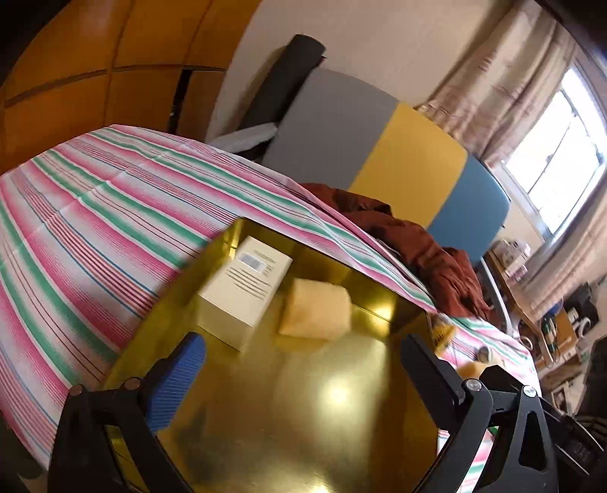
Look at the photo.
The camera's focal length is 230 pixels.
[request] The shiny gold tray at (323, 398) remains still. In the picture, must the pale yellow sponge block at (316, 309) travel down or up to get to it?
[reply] Down
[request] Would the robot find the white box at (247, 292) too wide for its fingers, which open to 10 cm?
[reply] No
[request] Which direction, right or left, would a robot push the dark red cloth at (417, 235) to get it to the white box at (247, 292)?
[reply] Left
